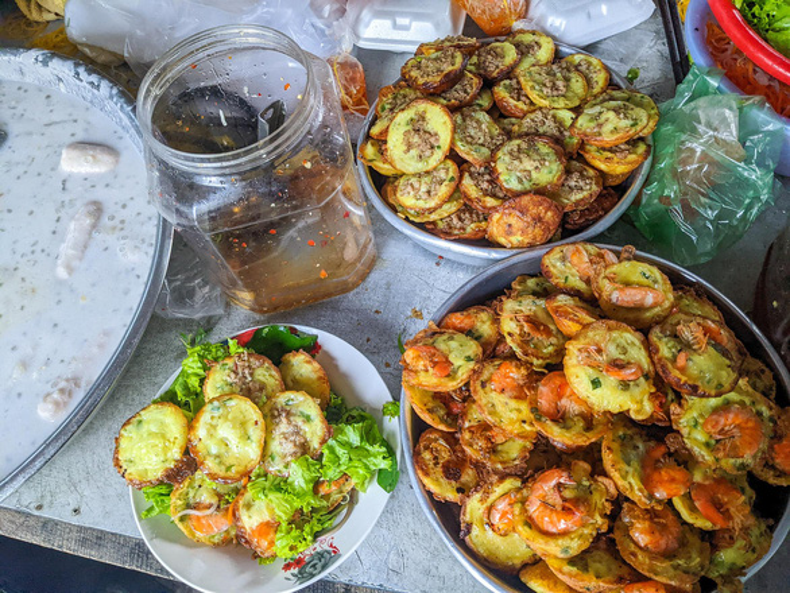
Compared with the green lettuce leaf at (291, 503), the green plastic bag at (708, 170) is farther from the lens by 12.3 centimetres.
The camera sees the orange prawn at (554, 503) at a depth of 57.5 centimetres.
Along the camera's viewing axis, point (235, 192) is 67.6 centimetres out.
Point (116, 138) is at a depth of 88.6 centimetres.
